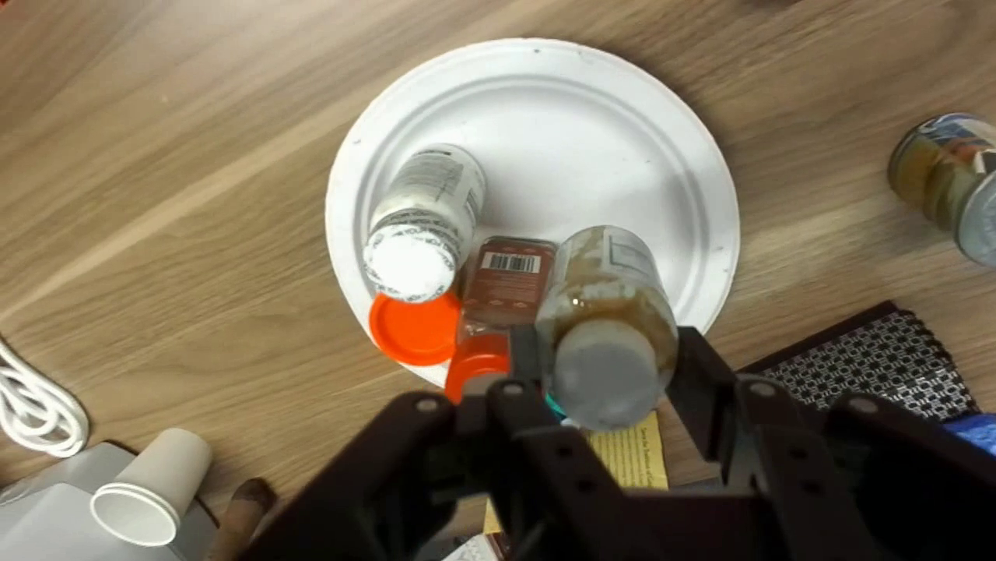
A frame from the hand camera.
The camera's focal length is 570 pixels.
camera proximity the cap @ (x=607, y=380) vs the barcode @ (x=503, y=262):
the cap
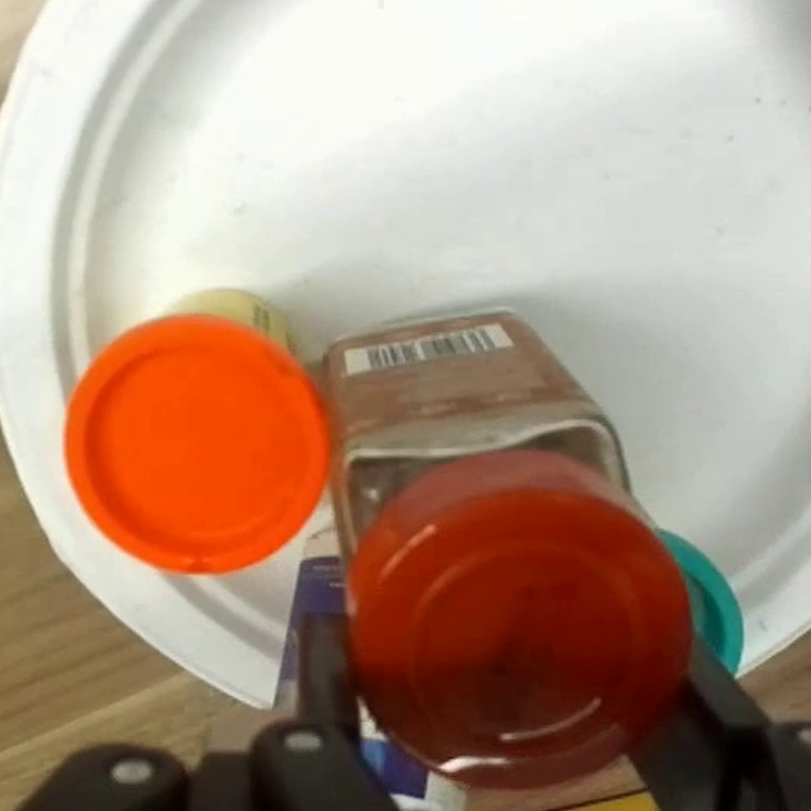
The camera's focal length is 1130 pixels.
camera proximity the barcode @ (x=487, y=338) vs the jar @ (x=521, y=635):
the jar
